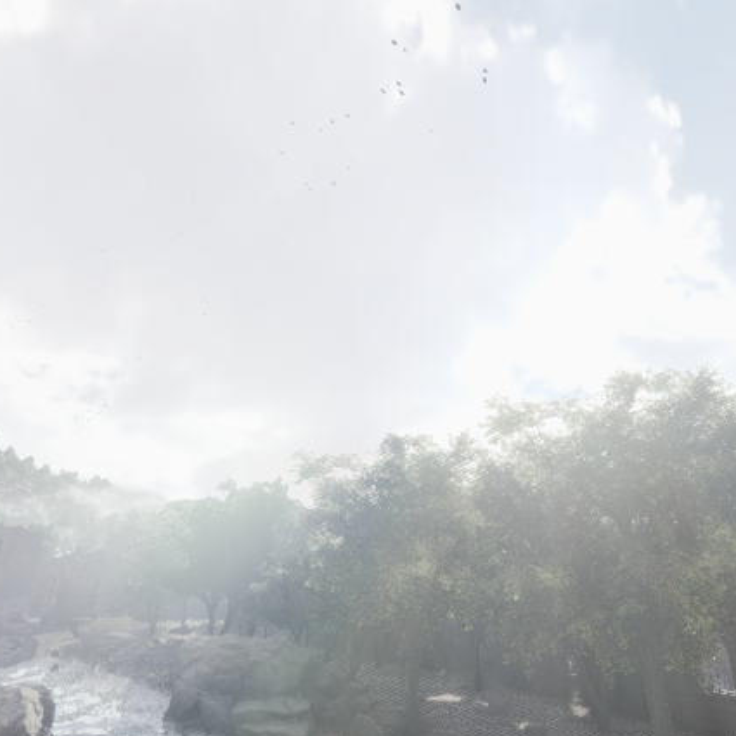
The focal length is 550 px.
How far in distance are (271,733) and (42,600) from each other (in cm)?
6105

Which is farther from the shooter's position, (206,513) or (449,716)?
(206,513)

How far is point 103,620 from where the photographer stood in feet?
187

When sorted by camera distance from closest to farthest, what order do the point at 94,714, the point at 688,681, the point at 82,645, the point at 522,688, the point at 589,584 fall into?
the point at 589,584 → the point at 688,681 → the point at 94,714 → the point at 522,688 → the point at 82,645

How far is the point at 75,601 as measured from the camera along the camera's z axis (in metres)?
55.1

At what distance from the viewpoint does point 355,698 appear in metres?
24.4

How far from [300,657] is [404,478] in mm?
10881

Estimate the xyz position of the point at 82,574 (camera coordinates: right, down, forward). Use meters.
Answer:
(-29.86, 21.96, 56.31)

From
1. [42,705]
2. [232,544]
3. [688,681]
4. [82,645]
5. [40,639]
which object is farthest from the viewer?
[40,639]

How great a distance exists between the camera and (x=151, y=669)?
34.0 m

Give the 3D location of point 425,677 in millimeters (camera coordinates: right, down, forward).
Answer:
(3632, 20076, 34236)

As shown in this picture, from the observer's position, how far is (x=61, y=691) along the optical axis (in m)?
31.0

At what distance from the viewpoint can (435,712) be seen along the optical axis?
2406 cm

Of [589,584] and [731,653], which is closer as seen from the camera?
[589,584]

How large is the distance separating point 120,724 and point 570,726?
20952 mm

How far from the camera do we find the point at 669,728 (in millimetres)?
14912

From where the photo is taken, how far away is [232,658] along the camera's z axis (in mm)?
26675

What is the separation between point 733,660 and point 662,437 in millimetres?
14958

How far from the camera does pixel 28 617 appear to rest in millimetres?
64600

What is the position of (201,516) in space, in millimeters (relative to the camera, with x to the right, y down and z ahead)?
(-11856, 10919, 38725)

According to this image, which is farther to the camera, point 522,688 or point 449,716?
point 522,688

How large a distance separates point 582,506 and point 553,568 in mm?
2384

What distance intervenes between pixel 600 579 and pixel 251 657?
18330 millimetres
